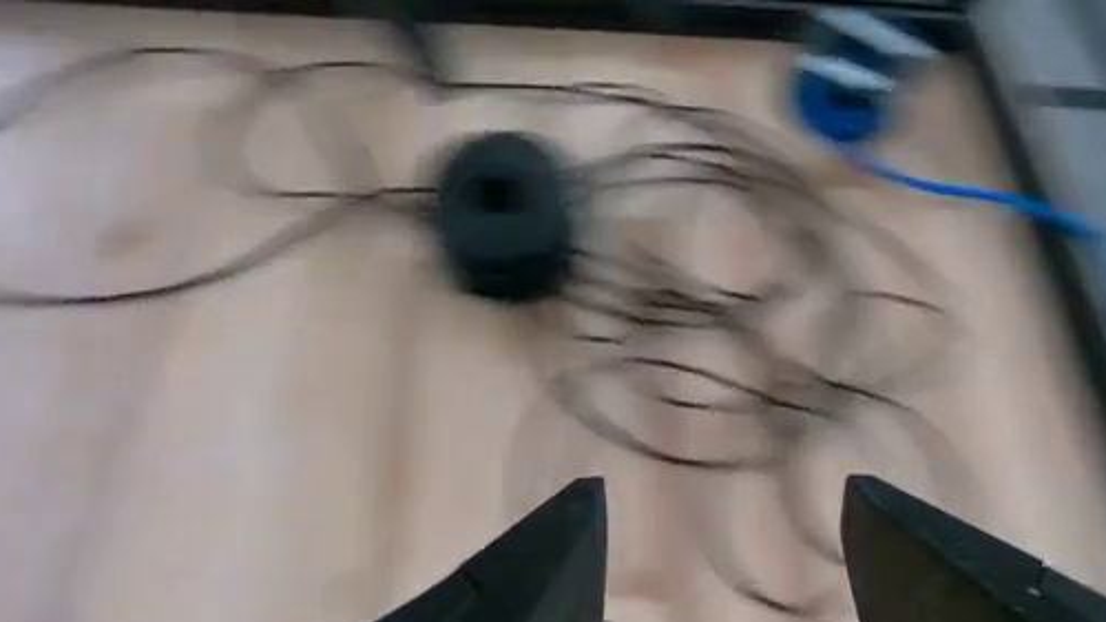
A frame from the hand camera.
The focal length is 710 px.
the black round spool at [501, 211] grip opening (mm): 57
